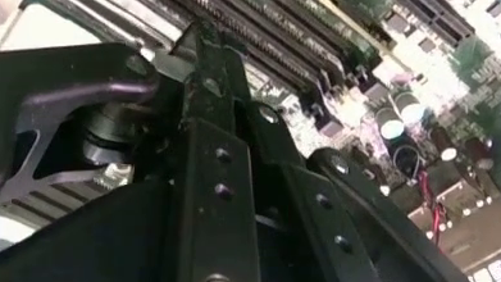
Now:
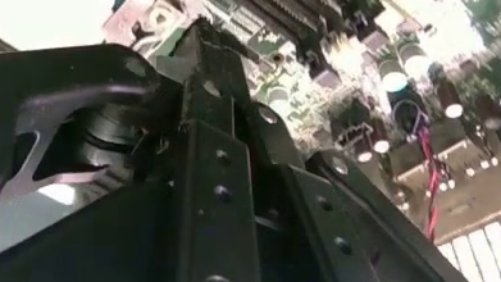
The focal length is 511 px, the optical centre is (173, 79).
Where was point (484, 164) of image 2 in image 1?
[480, 203]
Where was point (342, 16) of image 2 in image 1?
[344, 70]
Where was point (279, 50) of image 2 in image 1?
[282, 103]
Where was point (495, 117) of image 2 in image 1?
[486, 158]
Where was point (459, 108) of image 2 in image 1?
[453, 151]
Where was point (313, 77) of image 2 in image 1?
[318, 128]
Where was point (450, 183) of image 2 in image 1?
[448, 224]
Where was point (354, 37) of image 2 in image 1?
[355, 89]
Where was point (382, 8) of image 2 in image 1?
[379, 61]
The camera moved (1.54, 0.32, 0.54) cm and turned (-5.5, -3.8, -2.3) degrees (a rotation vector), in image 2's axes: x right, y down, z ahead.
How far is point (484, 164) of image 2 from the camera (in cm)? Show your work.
Same point in image 1: (480, 203)
Lens distortion: too large to triangulate
Depth by eye ≈ 18.6 cm
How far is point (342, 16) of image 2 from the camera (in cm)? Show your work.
Same point in image 1: (344, 70)
Lens distortion: small
With the camera's turn undone = (344, 70) rotated by (5.5, 3.8, 2.3) degrees = (385, 28)
Parallax in x = 385 − 342 = 43 px
Pixels from centre = 385 − 173 = 212 px
Depth = (focal length × move right − pixels from centre × move ahead) ÷ parallax = (511 × 1.54 − 212 × 0.54) ÷ 43 = (786.94 − 114.48) ÷ 43 = 672.46 ÷ 43 = 15.6 cm
